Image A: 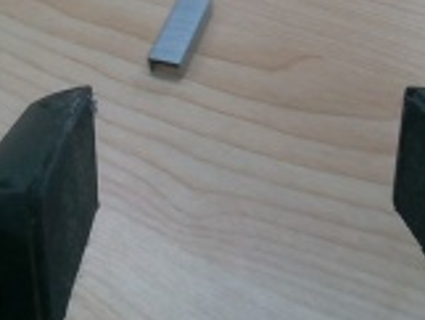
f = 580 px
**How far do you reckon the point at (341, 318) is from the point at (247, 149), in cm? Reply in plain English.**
The estimated distance from the point at (247, 149) to the point at (341, 318) is 6 cm.

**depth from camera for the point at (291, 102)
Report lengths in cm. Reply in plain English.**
From where the picture was taken, the point at (291, 102) is about 19 cm away.

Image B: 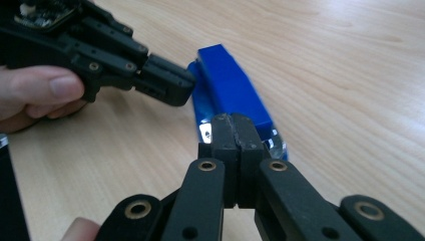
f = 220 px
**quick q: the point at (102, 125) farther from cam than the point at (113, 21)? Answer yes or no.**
yes

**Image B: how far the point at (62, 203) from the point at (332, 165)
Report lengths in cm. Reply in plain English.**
The real-world distance between the point at (62, 203) and the point at (332, 165) is approximately 20 cm.

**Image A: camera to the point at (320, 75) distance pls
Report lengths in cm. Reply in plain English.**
Along the camera's viewing axis, the point at (320, 75) is 20 cm out.

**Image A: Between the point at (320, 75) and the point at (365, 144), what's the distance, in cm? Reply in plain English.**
A string stretched from the point at (320, 75) to the point at (365, 144) would measure 3 cm.

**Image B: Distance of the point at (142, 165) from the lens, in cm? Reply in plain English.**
The point at (142, 165) is at a depth of 17 cm.

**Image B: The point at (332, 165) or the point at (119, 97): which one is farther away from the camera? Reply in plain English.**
Between the point at (332, 165) and the point at (119, 97), the object deeper in the scene is the point at (119, 97).

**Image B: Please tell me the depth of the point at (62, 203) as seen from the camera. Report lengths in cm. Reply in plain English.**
The point at (62, 203) sits 16 cm from the camera.

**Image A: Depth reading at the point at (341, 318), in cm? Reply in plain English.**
The z-distance from the camera to the point at (341, 318) is 15 cm.

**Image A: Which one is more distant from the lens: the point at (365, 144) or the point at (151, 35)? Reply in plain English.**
From the camera's viewpoint, the farther of the point at (365, 144) and the point at (151, 35) is the point at (151, 35).

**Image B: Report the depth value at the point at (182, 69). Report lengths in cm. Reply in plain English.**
As far as I can tell, the point at (182, 69) is 17 cm from the camera.

